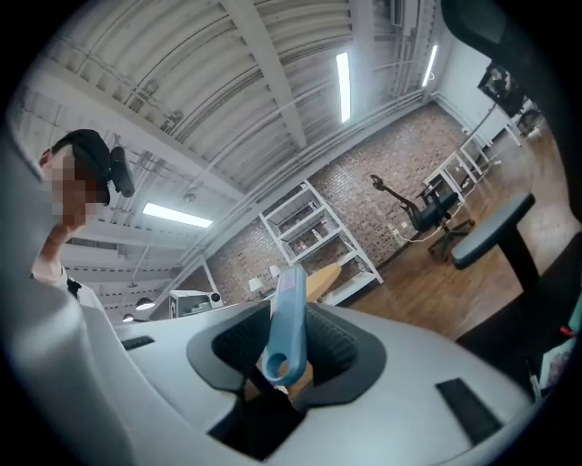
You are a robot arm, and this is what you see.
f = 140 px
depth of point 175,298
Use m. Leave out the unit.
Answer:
0.17
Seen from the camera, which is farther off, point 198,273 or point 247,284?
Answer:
point 198,273
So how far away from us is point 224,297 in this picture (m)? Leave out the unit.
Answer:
2.78
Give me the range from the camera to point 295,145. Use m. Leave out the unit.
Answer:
2.36
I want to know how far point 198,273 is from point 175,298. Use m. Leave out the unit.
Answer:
3.74
